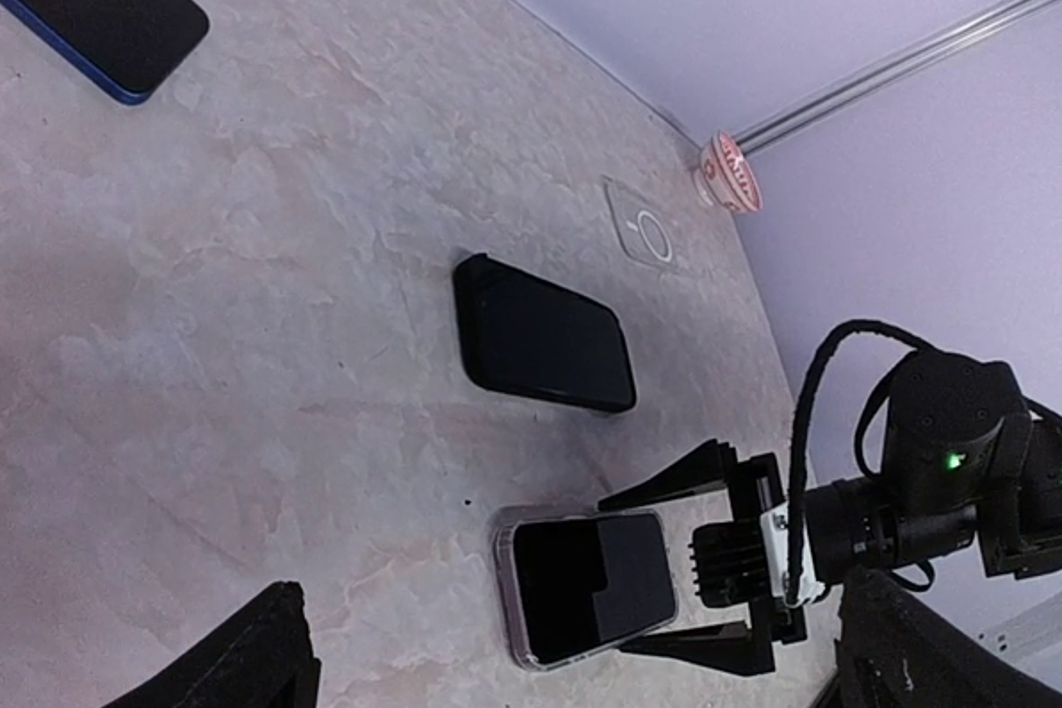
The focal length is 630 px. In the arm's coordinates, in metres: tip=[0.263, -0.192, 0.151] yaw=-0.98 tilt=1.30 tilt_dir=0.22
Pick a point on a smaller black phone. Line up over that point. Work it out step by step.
Smaller black phone: at (587, 582)
Spot straight below the gripper: (225, 639)
Gap right in the image ≈ 0.184 m
Gap up in the image ≈ 0.059 m
Image right, in the arm's axes = (cos(yaw), sin(yaw)) = (cos(-0.98), sin(-0.98)) = (0.557, -0.830)
Image up, in the arm's axes = (-sin(yaw), cos(yaw)) = (0.830, 0.557)
Move = gap right × image right + gap up × image up = 0.184 × (0.557, -0.830) + 0.059 × (0.830, 0.557) = (0.151, -0.120) m
Goal = tip + move = (0.263, -0.192) + (0.151, -0.120) = (0.414, -0.312) m
Length of the move = √(0.151² + (-0.120)²) = 0.193 m
Already lined up (within 0.02 m)? 0.193 ≥ 0.02, so no
